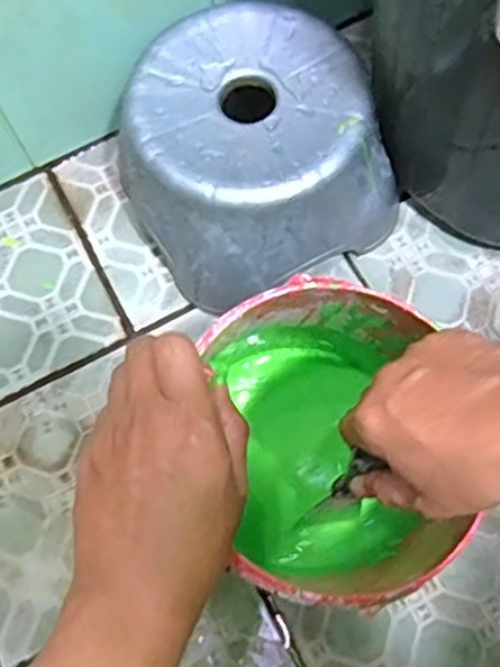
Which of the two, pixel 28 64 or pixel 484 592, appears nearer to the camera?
pixel 484 592

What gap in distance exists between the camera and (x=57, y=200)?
714mm

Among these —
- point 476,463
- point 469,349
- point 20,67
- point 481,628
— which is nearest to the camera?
point 476,463

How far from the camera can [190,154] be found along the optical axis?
56.3 centimetres

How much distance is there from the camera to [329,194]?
563 millimetres

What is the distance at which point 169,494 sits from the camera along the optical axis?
32.8 cm

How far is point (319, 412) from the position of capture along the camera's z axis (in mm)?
566

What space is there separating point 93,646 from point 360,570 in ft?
0.794

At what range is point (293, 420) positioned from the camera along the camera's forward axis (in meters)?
0.566

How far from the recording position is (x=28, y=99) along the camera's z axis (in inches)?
25.26

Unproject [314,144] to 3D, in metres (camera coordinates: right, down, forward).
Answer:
(0.048, -0.141, 0.559)

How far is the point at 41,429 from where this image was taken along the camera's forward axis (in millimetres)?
627

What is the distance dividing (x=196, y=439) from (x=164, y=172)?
0.923 ft

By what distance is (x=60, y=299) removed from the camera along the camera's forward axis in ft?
2.205

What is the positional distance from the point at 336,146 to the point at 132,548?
350mm

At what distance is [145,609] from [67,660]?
3.5cm

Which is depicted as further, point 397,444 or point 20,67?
point 20,67

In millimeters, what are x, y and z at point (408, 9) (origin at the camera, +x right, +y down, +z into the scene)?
(104, -213, 492)

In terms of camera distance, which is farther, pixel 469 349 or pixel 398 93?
pixel 398 93

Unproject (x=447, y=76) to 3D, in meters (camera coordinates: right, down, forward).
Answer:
(0.136, -0.176, 0.509)

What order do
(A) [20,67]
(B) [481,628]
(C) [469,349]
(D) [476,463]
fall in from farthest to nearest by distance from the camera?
(A) [20,67] → (B) [481,628] → (C) [469,349] → (D) [476,463]

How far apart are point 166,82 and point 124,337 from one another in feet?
0.703

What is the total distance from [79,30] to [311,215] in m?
0.242
